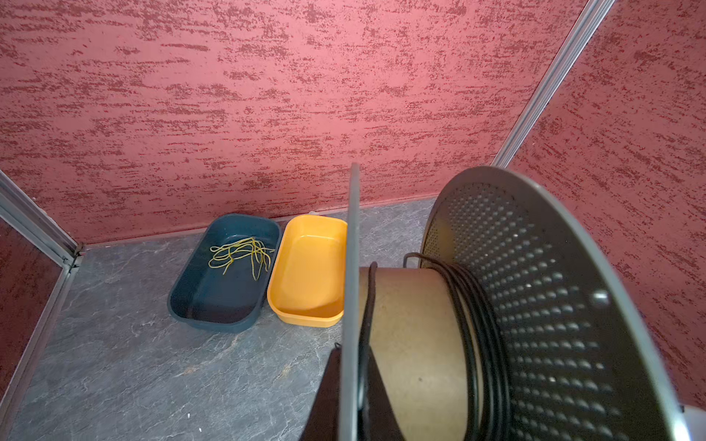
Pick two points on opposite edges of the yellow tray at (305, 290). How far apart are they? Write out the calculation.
Actual span: about 25.0 cm
Opposite edges: (303, 325), (310, 215)
Span in pixels = sqrt((310 - 303)^2 + (325 - 215)^2) = 110 px
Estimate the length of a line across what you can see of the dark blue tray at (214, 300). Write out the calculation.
Actual span: about 25.0 cm
Opposite edges: (206, 329), (242, 214)
Span in pixels = sqrt((242 - 206)^2 + (329 - 214)^2) = 121 px
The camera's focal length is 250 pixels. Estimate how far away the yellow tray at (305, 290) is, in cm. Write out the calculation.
Depth = focal length * actual span / span in pixels = 250 * 25.0 / 110 = 56.8 cm
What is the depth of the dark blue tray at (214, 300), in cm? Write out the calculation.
Depth = focal length * actual span / span in pixels = 250 * 25.0 / 121 = 51.7 cm
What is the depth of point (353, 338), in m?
0.068
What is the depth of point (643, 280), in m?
0.554
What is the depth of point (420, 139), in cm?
67.1
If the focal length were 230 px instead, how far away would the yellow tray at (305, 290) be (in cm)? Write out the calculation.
Depth = focal length * actual span / span in pixels = 230 * 25.0 / 110 = 52.3 cm
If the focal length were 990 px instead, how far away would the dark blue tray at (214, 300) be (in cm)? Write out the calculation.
Depth = focal length * actual span / span in pixels = 990 * 25.0 / 121 = 204.5 cm
